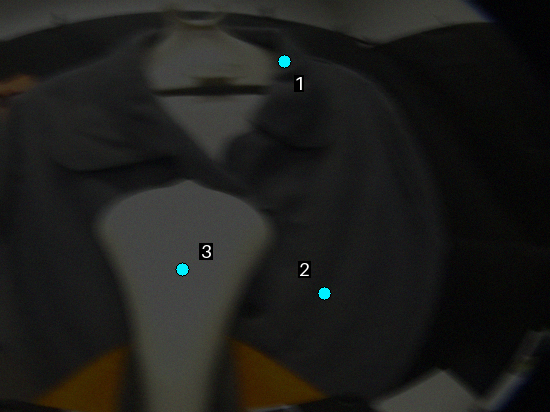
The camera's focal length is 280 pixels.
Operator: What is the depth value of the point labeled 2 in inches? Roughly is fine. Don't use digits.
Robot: nine inches
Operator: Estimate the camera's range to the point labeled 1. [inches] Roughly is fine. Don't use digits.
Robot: nine inches
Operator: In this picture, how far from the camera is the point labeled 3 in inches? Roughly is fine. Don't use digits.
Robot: five inches
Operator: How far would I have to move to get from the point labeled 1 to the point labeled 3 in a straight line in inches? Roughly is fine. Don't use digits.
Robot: nine inches
